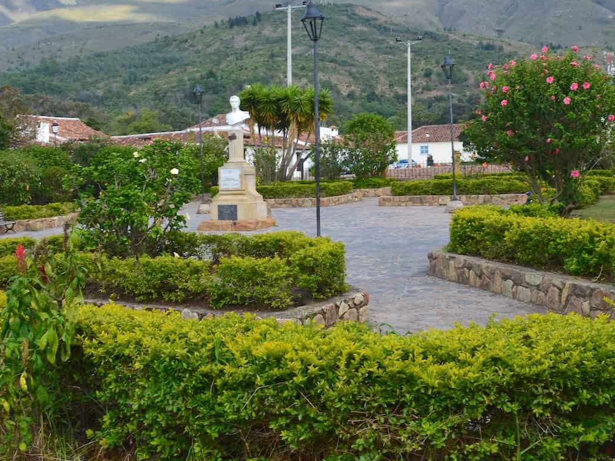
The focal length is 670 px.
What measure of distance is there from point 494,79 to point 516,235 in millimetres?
4364

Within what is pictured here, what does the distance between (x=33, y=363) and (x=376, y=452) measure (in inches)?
64.3

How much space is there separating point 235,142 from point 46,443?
1412cm

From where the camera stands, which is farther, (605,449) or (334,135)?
(334,135)

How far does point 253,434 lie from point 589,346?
1.67 m

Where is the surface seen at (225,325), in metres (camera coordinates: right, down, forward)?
(-0.45, 0.52, 3.74)

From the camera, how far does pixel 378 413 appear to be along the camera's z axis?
306cm

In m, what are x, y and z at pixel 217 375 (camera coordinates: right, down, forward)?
(-0.43, 0.69, 3.24)

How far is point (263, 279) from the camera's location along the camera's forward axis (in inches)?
237

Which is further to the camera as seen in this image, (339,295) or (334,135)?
(334,135)

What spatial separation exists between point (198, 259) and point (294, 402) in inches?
163

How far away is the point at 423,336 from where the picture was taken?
3558 mm

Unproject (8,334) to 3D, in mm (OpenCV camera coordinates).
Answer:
(-1431, 495, 3254)

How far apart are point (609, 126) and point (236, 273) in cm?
795

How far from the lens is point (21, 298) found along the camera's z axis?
3152 millimetres

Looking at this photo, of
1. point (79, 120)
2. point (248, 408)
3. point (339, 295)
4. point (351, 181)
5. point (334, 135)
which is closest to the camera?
point (248, 408)

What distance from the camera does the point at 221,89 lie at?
212ft

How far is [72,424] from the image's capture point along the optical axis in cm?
367

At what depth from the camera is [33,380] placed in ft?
10.5

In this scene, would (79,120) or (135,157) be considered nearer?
(135,157)

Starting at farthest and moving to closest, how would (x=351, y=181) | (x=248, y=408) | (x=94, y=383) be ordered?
1. (x=351, y=181)
2. (x=94, y=383)
3. (x=248, y=408)

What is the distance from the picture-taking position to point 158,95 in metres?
69.0

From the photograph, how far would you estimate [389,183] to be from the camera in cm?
2906
